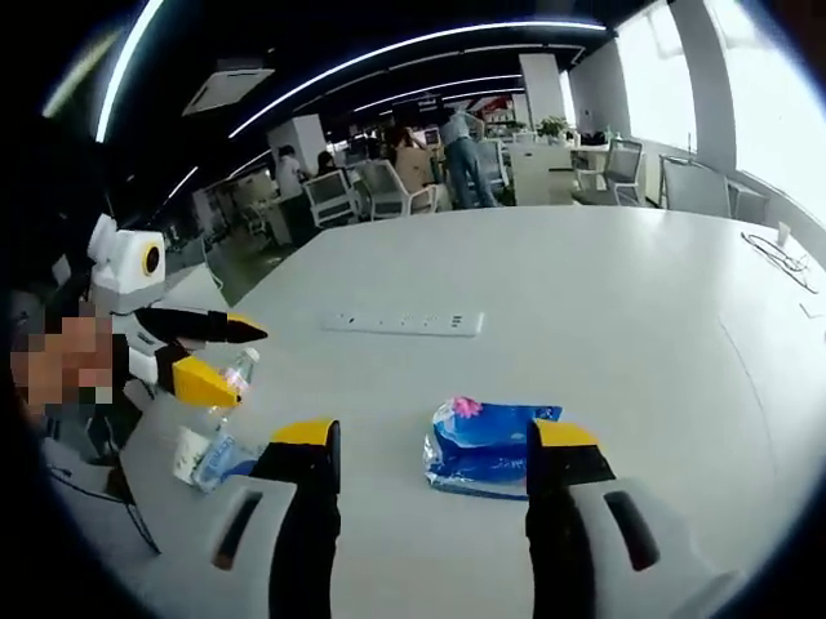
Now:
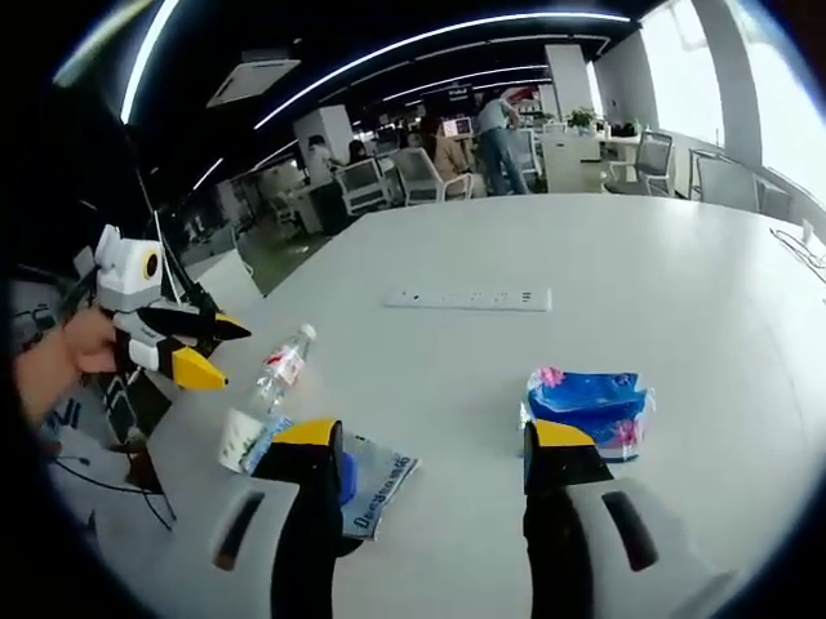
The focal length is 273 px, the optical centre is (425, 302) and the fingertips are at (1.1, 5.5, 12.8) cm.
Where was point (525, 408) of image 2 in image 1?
[430, 441]
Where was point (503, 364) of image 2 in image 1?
[423, 392]
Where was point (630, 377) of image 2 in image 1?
[553, 410]
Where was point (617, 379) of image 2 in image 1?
[538, 412]
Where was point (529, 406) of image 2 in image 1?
[436, 440]
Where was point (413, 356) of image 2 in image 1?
[341, 381]
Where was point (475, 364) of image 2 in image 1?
[396, 391]
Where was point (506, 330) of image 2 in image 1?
[431, 356]
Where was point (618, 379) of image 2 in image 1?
[540, 412]
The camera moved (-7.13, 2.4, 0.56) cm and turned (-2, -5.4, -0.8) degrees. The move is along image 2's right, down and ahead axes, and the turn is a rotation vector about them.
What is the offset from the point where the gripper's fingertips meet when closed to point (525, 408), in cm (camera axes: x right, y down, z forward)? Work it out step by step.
Match in image 1: (430, 441)
Lens distortion: too large to triangulate
Estimated depth ≈ 24.3 cm
Right of the camera ≈ 10.0 cm
Down from the camera ≈ 10.6 cm
From the fingertips = (right, down, depth) - fingertips = (10.0, 10.6, 24.3) - (1.1, 5.5, 12.8) = (8.9, 5.1, 11.5) cm
Is that point where the fingertips would close? no
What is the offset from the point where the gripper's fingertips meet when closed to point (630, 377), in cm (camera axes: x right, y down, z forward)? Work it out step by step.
Match in image 1: (553, 410)
Lens distortion: too large to triangulate
Estimated depth ≈ 23.0 cm
Right of the camera ≈ 22.7 cm
Down from the camera ≈ 8.3 cm
From the fingertips = (right, down, depth) - fingertips = (22.7, 8.3, 23.0) - (1.1, 5.5, 12.8) = (21.6, 2.8, 10.2) cm
Is that point where the fingertips would close? no
